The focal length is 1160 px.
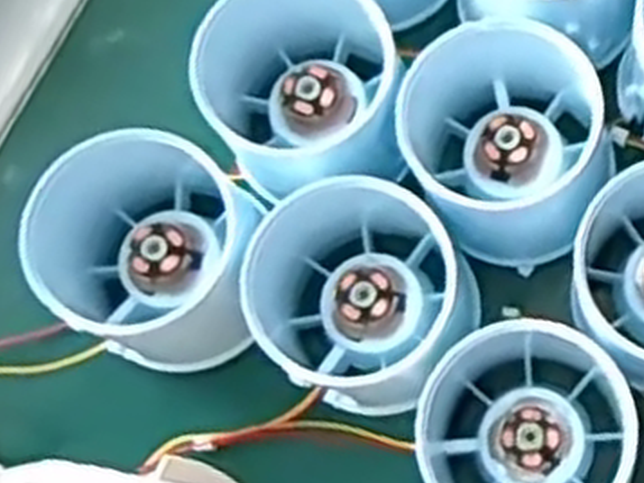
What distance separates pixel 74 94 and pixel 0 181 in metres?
0.033

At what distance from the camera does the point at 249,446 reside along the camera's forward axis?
33.0 cm

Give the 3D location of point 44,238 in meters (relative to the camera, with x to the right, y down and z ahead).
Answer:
(-0.072, -0.001, 0.334)

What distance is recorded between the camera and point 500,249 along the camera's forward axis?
0.324 metres

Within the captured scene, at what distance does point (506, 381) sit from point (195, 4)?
0.499 ft

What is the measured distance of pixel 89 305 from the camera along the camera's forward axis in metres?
0.336

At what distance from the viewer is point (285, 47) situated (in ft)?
1.122

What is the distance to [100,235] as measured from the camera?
13.28 inches

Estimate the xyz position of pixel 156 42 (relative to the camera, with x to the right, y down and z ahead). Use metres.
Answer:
(-0.049, -0.061, 0.370)

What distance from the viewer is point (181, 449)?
1.075 feet

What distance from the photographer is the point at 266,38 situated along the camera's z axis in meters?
0.340

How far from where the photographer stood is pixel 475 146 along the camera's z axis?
0.311 meters

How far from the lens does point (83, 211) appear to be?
1.106ft

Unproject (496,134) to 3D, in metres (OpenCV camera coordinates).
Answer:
(0.046, -0.028, 0.302)
